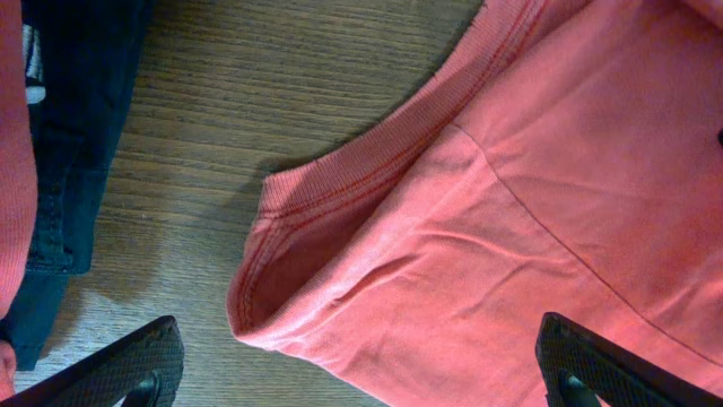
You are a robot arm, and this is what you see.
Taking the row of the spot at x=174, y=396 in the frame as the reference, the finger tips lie above it.
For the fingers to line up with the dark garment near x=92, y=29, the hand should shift 8.2 cm to the left.
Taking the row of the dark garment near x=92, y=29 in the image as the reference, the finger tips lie below it.
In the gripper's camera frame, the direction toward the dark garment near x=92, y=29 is up.
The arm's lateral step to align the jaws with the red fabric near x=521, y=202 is 7.3 cm to the right.
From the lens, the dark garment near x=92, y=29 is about 11.1 cm away.
